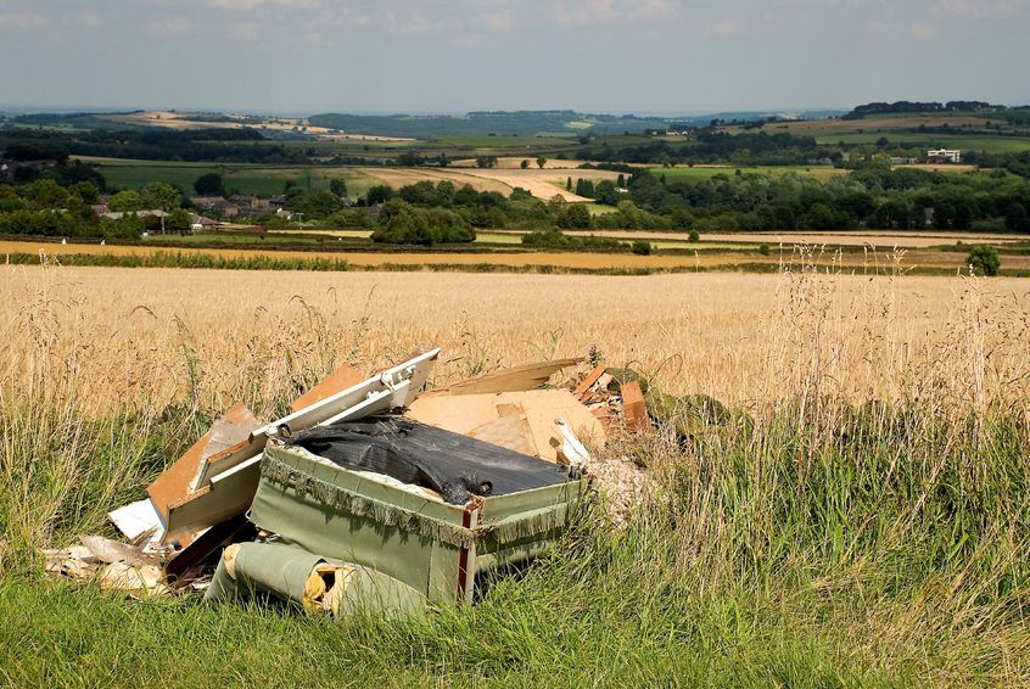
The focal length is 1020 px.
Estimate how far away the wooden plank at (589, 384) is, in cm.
821.1
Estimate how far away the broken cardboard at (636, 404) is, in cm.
777.7
